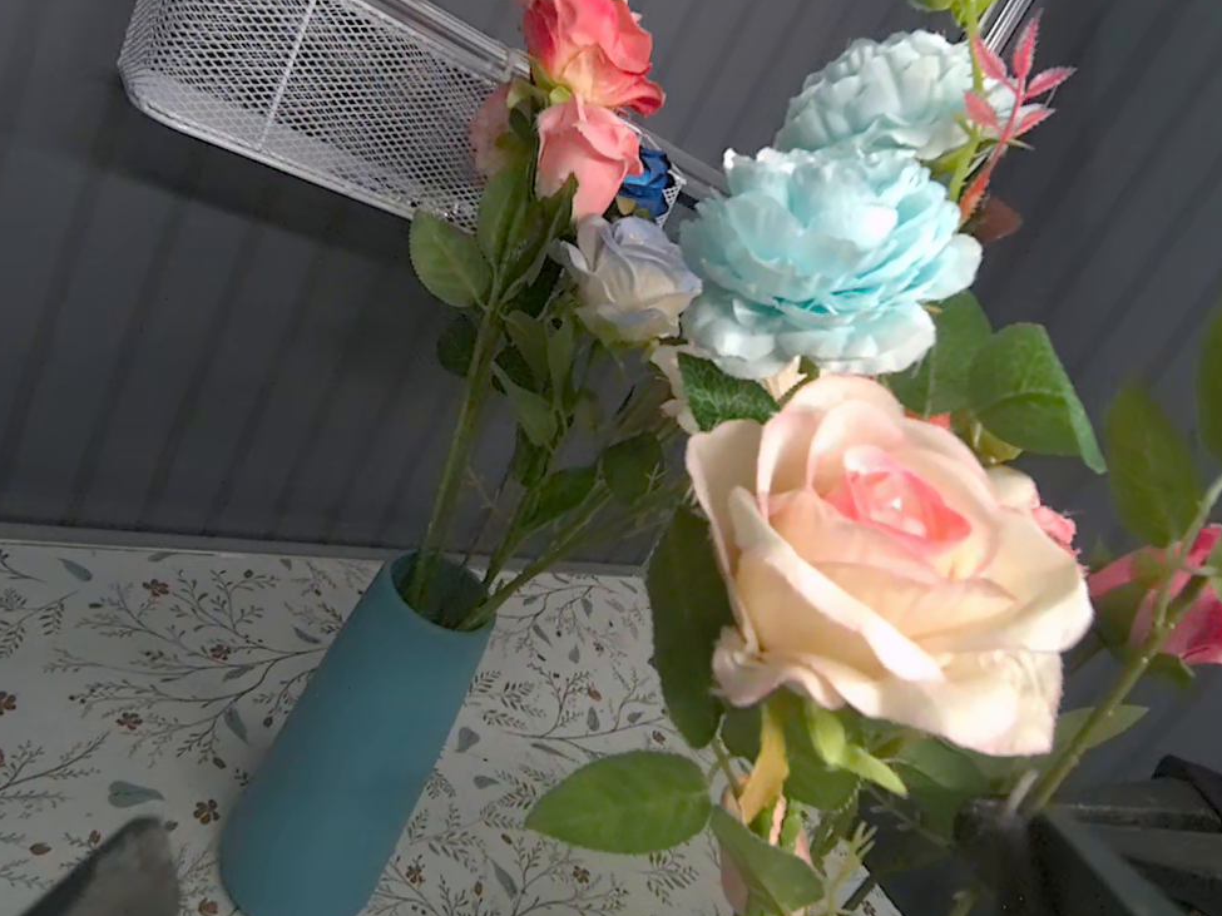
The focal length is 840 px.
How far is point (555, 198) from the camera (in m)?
0.421
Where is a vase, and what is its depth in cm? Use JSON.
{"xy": [317, 820], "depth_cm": 47.1}
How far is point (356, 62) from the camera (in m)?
0.574
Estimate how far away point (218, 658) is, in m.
0.643
